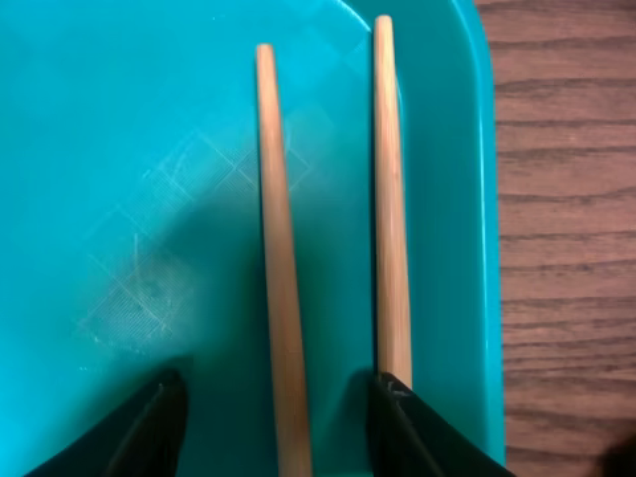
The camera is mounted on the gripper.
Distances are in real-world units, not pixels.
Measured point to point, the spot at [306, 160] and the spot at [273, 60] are 2.6 centimetres apart.
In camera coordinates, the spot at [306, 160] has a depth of 10.5 centimetres.
